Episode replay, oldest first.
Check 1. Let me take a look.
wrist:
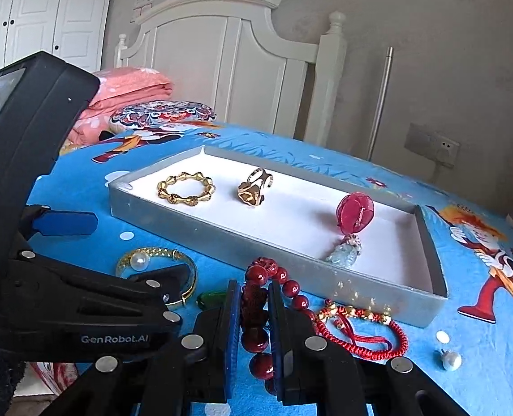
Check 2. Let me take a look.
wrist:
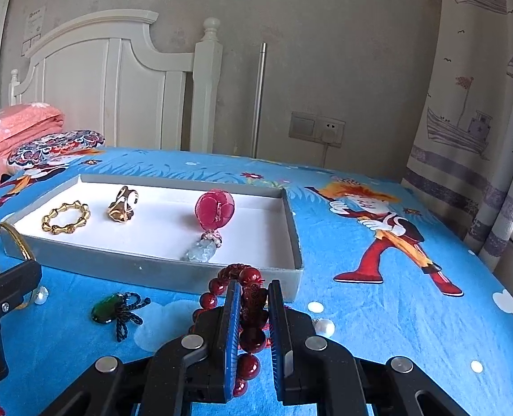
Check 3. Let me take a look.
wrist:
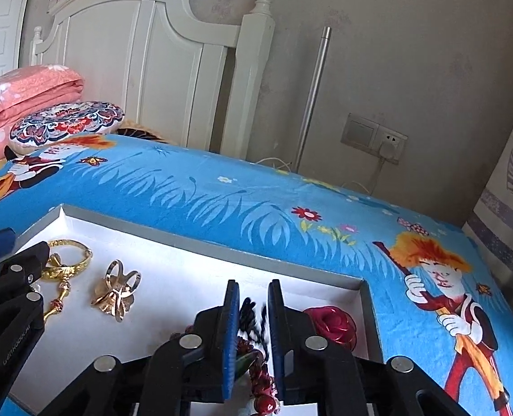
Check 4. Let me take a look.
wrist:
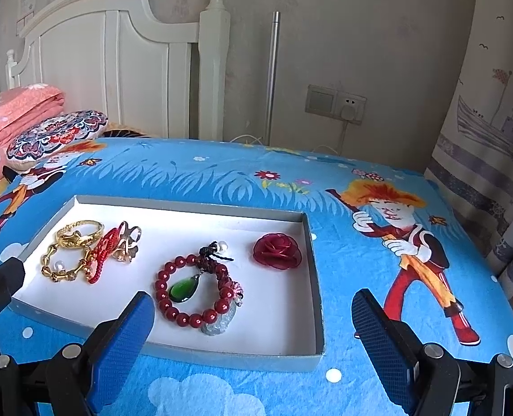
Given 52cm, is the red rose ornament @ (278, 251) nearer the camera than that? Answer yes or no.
Yes
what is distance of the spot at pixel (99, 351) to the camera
Roughly 6.6cm from the viewpoint.
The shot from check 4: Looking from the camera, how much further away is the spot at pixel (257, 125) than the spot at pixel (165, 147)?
About 37.2cm.
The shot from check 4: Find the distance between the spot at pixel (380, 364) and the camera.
Close to 7.8cm.
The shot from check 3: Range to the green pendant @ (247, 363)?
Roughly 14.4cm from the viewpoint.
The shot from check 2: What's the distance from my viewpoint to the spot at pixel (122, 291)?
19.2cm or so.
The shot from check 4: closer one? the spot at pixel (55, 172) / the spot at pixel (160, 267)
The spot at pixel (160, 267) is closer.
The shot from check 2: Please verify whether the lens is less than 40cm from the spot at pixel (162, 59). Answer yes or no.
No
